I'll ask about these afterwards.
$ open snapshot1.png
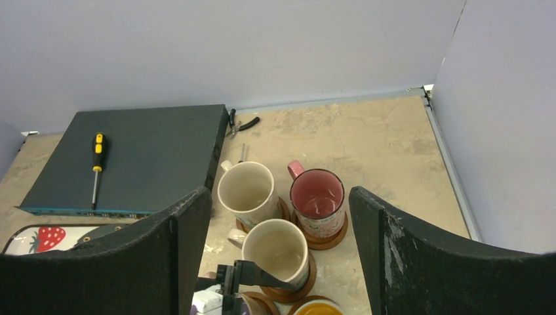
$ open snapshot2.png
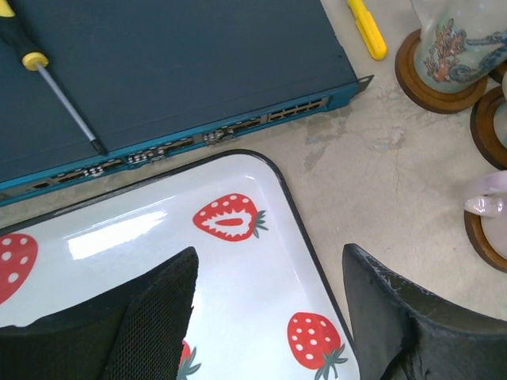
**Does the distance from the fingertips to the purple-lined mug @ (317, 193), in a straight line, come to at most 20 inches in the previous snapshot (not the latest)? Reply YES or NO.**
YES

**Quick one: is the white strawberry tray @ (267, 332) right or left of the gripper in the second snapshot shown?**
left

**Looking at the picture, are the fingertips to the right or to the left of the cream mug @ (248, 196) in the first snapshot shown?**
right

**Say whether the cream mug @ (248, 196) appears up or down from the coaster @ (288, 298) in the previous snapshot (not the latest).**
up

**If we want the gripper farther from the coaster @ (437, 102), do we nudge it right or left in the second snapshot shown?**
left

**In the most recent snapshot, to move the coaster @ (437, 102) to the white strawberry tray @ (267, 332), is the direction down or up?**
down

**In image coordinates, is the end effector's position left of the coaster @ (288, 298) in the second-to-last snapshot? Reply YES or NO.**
YES

